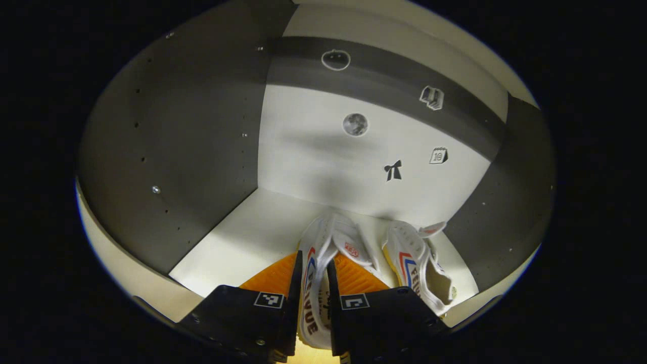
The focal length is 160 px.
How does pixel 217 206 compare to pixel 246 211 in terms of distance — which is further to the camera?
pixel 246 211

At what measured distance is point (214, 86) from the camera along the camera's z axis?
0.107 meters

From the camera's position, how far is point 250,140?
0.796 feet

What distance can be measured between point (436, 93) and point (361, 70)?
13.8cm

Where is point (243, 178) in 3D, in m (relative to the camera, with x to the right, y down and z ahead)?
(-0.137, -0.009, 0.260)

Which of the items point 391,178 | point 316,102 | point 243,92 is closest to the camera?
point 243,92

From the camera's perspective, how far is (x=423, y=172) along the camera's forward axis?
27.3 centimetres

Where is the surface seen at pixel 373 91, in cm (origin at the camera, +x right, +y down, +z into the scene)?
(8.0, -16.0, 20.4)

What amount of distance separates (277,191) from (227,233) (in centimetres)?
16.3

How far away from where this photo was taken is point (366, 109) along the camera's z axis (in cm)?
22.3

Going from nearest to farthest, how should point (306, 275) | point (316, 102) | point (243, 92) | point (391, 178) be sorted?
point (306, 275)
point (243, 92)
point (316, 102)
point (391, 178)

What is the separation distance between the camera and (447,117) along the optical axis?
8.00 inches

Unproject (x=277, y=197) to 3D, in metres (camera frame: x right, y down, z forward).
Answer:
(-0.090, 0.033, 0.320)

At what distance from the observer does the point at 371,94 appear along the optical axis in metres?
0.207

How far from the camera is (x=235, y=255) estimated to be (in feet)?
0.520

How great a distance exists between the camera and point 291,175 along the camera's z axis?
12.18 inches

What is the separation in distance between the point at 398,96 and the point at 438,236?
383 mm

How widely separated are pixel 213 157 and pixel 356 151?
0.716ft

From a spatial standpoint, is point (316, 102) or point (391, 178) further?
point (391, 178)

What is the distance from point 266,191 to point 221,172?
150 mm

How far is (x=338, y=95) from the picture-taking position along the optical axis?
0.214 meters

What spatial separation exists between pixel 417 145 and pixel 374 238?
0.207 m

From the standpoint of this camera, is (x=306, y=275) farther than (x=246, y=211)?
No
